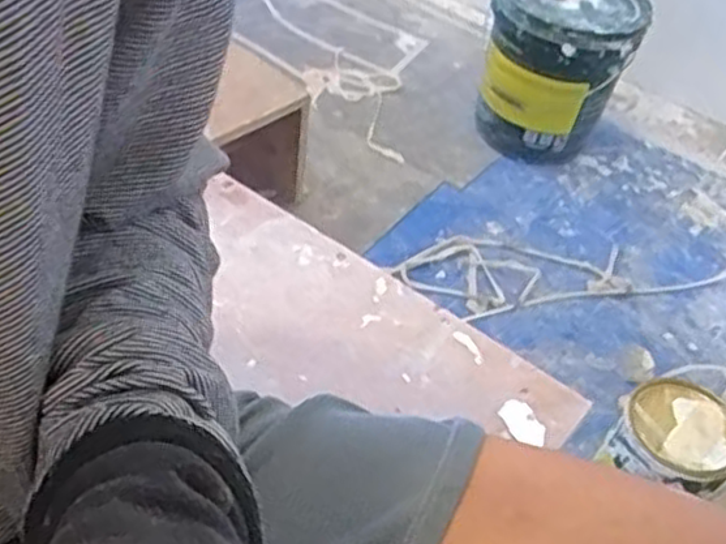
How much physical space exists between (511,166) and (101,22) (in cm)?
149.0

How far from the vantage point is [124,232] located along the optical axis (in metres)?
0.35

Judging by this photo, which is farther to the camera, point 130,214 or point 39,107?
point 130,214

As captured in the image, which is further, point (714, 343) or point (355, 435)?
point (714, 343)

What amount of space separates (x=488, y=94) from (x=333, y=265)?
1.04 metres

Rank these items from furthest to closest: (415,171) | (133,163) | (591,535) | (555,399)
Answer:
(415,171) > (555,399) > (591,535) > (133,163)

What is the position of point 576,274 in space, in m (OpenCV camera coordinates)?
(0.380, 0.007, 1.542)

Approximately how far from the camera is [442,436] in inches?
17.73

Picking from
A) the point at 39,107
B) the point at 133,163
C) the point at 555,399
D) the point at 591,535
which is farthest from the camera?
the point at 555,399

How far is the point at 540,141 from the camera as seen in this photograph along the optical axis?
170.3 cm

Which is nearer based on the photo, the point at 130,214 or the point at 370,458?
the point at 130,214

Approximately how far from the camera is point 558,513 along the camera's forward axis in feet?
1.38

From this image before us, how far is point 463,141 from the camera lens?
1.75 m

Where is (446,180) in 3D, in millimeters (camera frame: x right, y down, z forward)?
(159, -170, 1658)

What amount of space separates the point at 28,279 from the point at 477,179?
1.46 metres

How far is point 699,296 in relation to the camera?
1.53m

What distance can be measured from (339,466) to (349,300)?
10.13 inches

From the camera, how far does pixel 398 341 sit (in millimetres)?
649

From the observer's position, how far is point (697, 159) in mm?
1774

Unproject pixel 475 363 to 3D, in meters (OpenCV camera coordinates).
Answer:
(0.084, 0.069, 0.646)

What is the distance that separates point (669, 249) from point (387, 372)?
113.0 cm

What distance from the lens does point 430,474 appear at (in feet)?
1.40
